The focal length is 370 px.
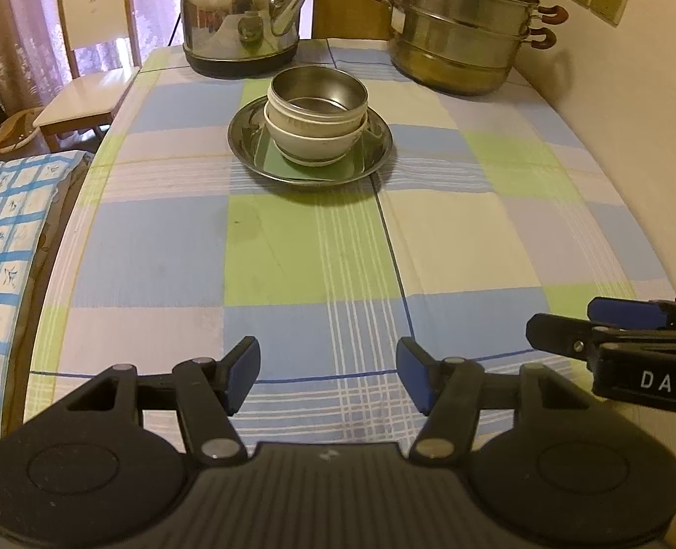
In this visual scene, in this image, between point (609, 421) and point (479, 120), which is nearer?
point (609, 421)

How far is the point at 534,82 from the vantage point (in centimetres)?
67.9

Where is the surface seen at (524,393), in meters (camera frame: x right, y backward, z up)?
(0.046, -0.078, -0.030)

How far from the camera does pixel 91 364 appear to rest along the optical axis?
0.922 ft

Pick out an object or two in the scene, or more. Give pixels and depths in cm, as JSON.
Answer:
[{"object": "round steel plate", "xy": [377, 150], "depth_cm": 44.7}, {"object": "steel kettle", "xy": [242, 13], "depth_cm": 46.5}, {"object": "tiered steamer pot", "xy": [465, 23], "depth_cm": 46.3}, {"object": "small green plate", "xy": [357, 167], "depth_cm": 44.3}, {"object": "white bowl", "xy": [318, 144], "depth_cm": 38.6}, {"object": "steel bowl", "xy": [318, 92], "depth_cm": 41.7}]

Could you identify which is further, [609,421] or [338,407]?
[338,407]

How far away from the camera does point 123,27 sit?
1.076m

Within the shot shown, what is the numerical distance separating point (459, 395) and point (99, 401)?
90 mm

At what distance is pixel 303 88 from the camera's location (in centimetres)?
41.1

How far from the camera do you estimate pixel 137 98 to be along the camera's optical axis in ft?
1.686

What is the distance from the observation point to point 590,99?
52.7cm

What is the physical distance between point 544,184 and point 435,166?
18.2cm

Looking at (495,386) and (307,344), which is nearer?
(495,386)

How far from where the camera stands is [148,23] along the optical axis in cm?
117.7

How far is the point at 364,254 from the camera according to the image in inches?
15.09

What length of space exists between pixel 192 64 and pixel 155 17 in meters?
1.106

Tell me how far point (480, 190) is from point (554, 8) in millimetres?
439

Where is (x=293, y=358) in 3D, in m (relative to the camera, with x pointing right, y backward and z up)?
(-0.039, -0.314, -0.074)
